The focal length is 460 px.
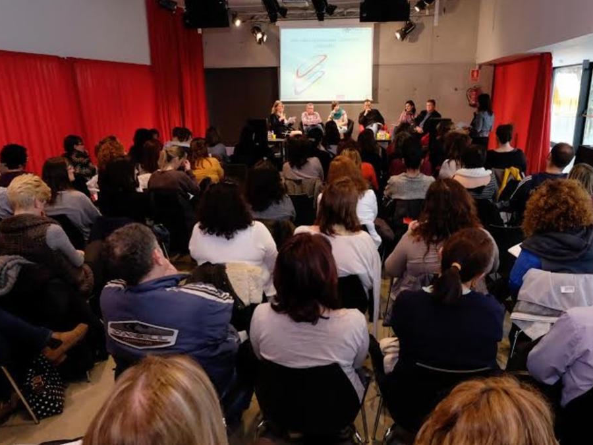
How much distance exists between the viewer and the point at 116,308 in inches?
68.7

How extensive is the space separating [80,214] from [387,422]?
259cm

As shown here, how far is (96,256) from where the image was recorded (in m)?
3.11

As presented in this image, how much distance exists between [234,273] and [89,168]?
3266 mm

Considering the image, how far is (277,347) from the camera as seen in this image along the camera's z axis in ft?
5.65

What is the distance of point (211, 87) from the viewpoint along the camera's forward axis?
1138 cm

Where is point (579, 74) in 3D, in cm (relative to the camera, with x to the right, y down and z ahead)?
(530, -278, 856)

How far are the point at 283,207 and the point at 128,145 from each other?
18.3 ft

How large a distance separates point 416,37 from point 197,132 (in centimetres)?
544

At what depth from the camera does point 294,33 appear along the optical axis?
34.5ft

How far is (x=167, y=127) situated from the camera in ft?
31.3

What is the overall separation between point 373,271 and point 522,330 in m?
0.81

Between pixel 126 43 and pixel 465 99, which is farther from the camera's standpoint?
pixel 465 99

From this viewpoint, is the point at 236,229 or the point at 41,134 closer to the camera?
the point at 236,229

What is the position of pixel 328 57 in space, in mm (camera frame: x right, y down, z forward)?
(725, -3740, 10470)

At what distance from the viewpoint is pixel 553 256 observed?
2238 mm

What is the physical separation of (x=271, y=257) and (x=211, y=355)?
0.90 m

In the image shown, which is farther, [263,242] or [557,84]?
[557,84]

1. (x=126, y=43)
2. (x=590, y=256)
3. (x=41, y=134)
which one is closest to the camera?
(x=590, y=256)

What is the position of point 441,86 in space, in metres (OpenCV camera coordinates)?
(3.32, -3.13, 10.57)

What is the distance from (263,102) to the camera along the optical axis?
36.7 feet

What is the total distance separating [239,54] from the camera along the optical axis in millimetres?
11123

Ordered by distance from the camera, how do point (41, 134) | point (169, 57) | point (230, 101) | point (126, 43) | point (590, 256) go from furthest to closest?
1. point (230, 101)
2. point (169, 57)
3. point (126, 43)
4. point (41, 134)
5. point (590, 256)
